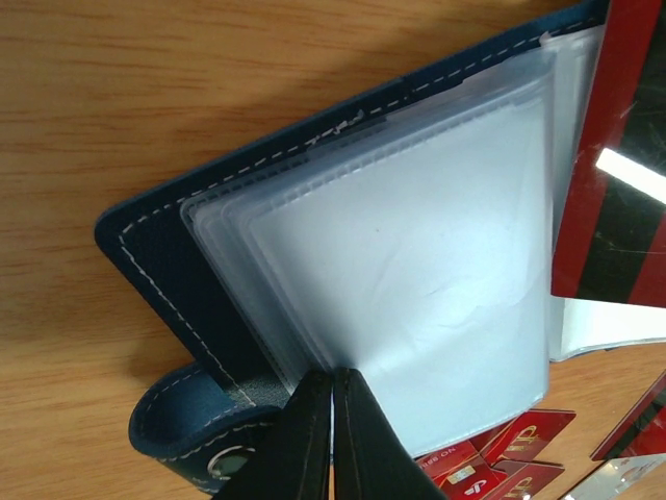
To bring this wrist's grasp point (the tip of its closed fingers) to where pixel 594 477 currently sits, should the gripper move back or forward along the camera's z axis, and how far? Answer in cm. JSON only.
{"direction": "forward", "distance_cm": 11.8}

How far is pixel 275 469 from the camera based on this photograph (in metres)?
0.055

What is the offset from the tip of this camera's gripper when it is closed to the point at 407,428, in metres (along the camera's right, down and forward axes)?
(0.020, 0.015, 0.015)

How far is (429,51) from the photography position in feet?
0.228

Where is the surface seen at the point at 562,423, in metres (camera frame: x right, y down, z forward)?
(0.096, 0.072, 0.166)

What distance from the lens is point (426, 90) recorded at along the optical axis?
6.9 cm

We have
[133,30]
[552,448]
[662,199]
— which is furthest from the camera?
[552,448]

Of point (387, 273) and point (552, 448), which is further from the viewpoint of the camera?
point (552, 448)

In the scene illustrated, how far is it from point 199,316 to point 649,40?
9.0 centimetres

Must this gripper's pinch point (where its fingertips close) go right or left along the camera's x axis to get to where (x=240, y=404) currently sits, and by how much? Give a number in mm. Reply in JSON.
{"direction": "left", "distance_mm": 21}

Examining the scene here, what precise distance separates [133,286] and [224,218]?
0.026 m

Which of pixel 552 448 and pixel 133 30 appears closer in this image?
pixel 133 30

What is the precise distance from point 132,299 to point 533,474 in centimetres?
19.4

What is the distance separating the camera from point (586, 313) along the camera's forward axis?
106mm

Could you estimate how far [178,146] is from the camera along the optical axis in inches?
2.62

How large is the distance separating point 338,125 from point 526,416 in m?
0.139

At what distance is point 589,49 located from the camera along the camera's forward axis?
0.228ft

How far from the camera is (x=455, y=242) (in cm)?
8.0

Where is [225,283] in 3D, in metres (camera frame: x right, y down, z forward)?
(-0.019, 0.007, 0.076)

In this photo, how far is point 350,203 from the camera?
70 millimetres

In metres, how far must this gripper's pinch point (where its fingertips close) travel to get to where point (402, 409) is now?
0.022

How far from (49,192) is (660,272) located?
118 millimetres

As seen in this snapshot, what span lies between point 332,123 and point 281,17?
0.017m

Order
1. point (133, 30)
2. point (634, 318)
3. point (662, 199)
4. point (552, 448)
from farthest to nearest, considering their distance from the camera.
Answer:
point (552, 448), point (634, 318), point (662, 199), point (133, 30)

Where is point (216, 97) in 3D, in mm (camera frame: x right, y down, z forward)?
(-18, -24, 64)

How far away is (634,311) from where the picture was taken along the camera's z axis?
10.9 centimetres
